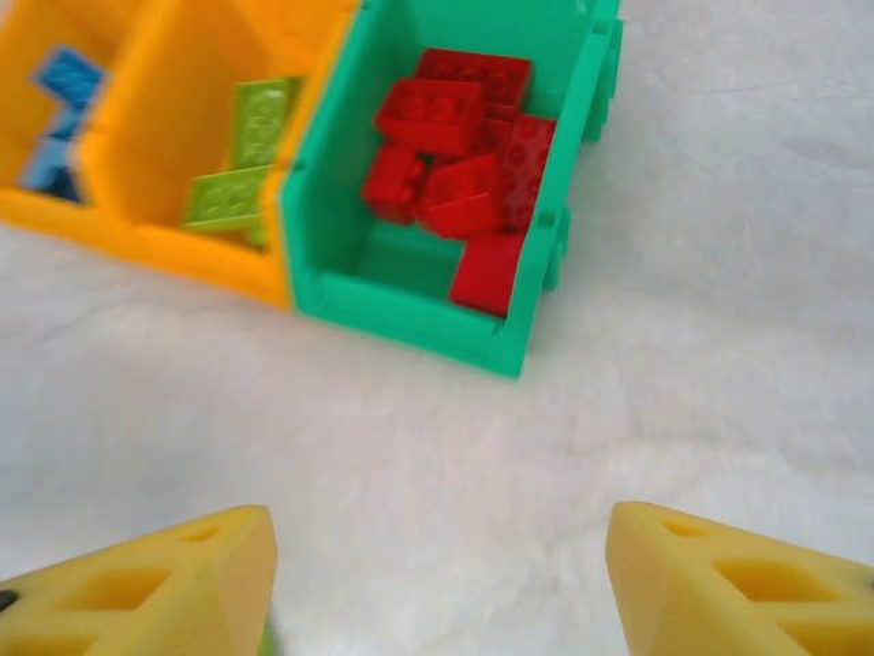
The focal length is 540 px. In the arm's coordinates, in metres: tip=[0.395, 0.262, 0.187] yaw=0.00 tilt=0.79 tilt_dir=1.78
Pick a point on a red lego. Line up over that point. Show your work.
Red lego: at (434, 116)
Where the gripper would land: (515, 513)
Offset right in the image: about -0.025 m
Offset up in the image: about 0.190 m
Image right, in the arm's axes = (cos(yaw), sin(yaw)) = (cos(0.00), sin(0.00)) = (1.000, 0.000)
Image up, in the arm's axes = (-sin(yaw), cos(yaw)) = (0.000, 1.000)
Move = offset right * image right + offset up * image up = -0.025 * (1.000, 0.000) + 0.190 * (0.000, 1.000) = (-0.025, 0.190) m
New position = tip + move = (0.395, 0.262) + (-0.025, 0.190) = (0.370, 0.452) m
Length of the move = sqrt((-0.025)^2 + 0.190^2) = 0.192 m
Lined up to begin with (within 0.02 m)? 0.192 >= 0.02, so no
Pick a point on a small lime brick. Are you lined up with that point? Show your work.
Small lime brick: at (265, 103)
Where the gripper would land: (515, 513)
Offset right in the image: about -0.127 m
Offset up in the image: about 0.227 m
Image right, in the arm's axes = (cos(yaw), sin(yaw)) = (cos(0.00), sin(0.00)) = (1.000, 0.000)
Image up, in the arm's axes = (-sin(yaw), cos(yaw)) = (0.000, 1.000)
Move = offset right * image right + offset up * image up = -0.127 * (1.000, 0.000) + 0.227 * (0.000, 1.000) = (-0.127, 0.227) m
New position = tip + move = (0.395, 0.262) + (-0.127, 0.227) = (0.268, 0.489) m
Length of the move = sqrt((-0.127)^2 + 0.227^2) = 0.260 m
Lined up (within 0.02 m)? 0.260 >= 0.02, so no
